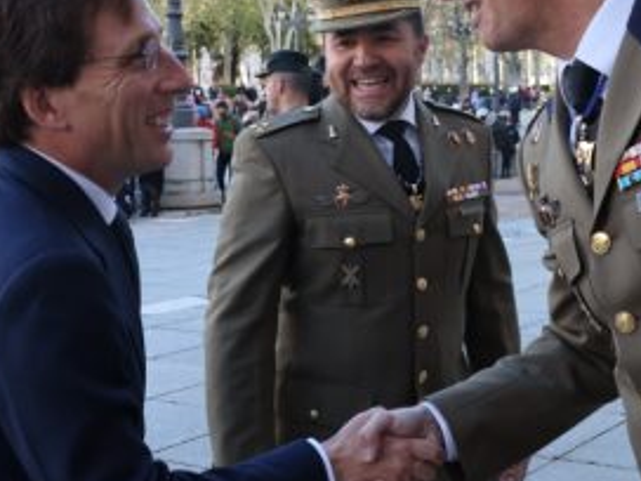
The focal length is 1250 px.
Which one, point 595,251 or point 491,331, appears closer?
point 595,251

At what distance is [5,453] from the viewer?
6.29 ft

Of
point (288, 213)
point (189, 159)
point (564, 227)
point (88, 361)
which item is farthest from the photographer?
point (189, 159)

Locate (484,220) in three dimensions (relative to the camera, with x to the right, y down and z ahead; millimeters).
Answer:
(460, -56, 3477)

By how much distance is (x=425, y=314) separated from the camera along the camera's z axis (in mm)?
3266

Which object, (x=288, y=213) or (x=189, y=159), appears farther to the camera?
(x=189, y=159)

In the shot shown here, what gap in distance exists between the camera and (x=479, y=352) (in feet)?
11.8

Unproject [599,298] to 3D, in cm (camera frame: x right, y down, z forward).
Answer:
(47, 10, 206)

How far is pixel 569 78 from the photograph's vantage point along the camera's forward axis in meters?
2.15

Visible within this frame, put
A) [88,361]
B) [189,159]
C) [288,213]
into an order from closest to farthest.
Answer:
[88,361], [288,213], [189,159]

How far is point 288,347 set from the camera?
3299 millimetres

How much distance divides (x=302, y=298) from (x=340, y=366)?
20cm

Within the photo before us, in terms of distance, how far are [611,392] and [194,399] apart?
5018 millimetres

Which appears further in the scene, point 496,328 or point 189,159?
point 189,159

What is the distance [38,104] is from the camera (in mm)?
2064

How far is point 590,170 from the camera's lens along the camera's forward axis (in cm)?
207

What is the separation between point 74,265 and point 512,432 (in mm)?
1034

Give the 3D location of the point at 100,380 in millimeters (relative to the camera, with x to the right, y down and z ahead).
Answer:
(-313, 201, 1827)

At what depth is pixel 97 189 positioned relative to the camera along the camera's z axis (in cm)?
213

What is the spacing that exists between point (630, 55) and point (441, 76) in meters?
68.1

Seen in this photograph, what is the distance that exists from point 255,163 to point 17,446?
61.1 inches

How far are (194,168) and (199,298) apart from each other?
845 cm

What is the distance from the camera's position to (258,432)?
310 centimetres
